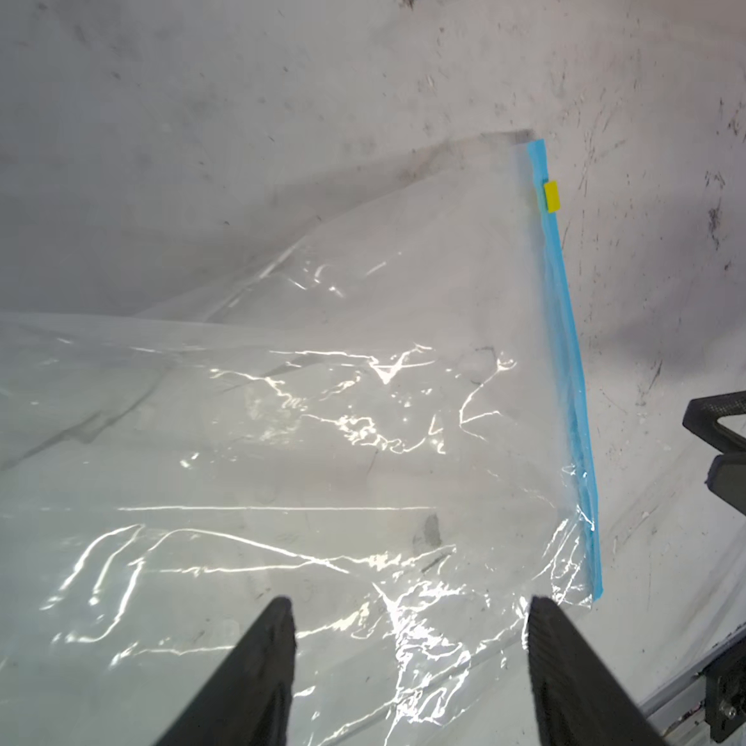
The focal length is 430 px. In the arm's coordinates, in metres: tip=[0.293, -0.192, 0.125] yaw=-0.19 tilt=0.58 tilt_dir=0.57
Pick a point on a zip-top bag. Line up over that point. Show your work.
Zip-top bag: pixel (279, 431)
Spot straight below the gripper: (307, 483)
Error right in the image ≈ -0.011 m
Error up in the image ≈ 0.023 m
Image right, in the arm's axes = (cos(yaw), sin(yaw)) = (cos(-0.19), sin(-0.19)) = (0.982, -0.189)
Image up, in the arm's axes = (-sin(yaw), cos(yaw)) = (0.189, 0.982)
Move = error right * image right + error up * image up = -0.011 * (0.982, -0.189) + 0.023 * (0.189, 0.982) = (-0.006, 0.025) m
Target = tip + move = (0.293, -0.192) + (-0.006, 0.025) = (0.287, -0.167) m
Distance to move = sqrt((-0.006)^2 + 0.025^2) = 0.026 m
Lined up before the move (within 0.02 m)? 0.026 >= 0.02, so no
